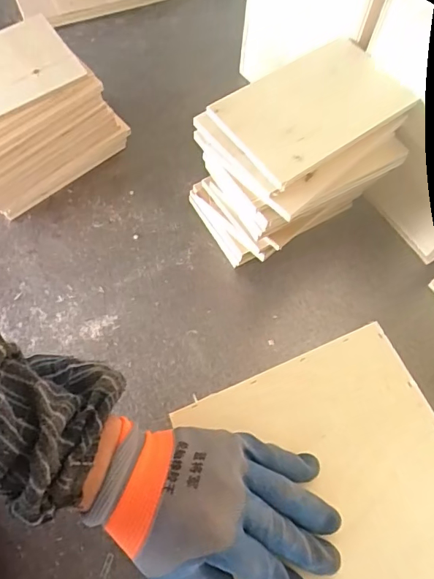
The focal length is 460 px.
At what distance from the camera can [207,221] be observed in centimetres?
56.6

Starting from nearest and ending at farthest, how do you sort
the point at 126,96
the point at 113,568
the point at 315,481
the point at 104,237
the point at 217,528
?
the point at 217,528 < the point at 315,481 < the point at 113,568 < the point at 104,237 < the point at 126,96

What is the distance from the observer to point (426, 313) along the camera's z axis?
57.4 cm

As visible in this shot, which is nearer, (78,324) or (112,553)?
(112,553)

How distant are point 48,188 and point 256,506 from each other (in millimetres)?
447

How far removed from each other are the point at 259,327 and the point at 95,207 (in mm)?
265

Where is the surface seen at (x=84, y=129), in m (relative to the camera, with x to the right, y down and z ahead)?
(-0.156, -0.187, 0.543)

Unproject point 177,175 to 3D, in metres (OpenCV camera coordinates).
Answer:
(-0.055, -0.156, 0.636)

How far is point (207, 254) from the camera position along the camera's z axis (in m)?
0.58

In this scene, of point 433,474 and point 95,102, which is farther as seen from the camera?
point 95,102

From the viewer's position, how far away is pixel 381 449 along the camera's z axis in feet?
1.23

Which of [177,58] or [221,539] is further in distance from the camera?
[177,58]

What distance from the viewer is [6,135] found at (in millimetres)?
479

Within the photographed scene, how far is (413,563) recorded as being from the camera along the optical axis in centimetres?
34.5

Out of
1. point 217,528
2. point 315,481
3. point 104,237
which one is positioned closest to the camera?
point 217,528

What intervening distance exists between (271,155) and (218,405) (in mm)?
229

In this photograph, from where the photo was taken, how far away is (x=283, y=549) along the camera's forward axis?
0.32 m

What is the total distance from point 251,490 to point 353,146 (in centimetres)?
32.8

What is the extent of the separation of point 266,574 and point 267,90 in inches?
16.47

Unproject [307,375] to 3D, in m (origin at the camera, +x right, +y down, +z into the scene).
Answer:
(0.077, 0.074, 0.396)

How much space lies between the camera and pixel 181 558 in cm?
29.4

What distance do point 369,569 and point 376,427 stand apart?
0.339 feet

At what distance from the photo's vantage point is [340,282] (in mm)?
579
